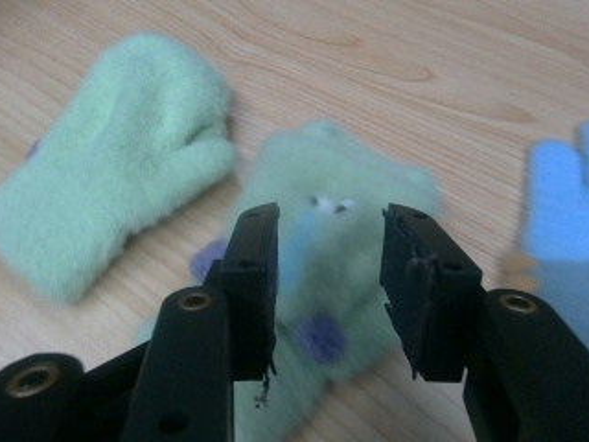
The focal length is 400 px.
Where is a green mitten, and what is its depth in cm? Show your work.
Location: (133, 150)
Endpoints: (25, 278), (207, 63)
Size in the image = √((207 − 25)² + (278 − 63)²) = 282 px
True size ≈ 11.0 cm
Distance = focal length × true size ÷ size in the image = 400 × 11.0 ÷ 282 = 15.6 cm
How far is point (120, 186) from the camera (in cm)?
14.6
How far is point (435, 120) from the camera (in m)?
0.18
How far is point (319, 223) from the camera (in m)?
0.14
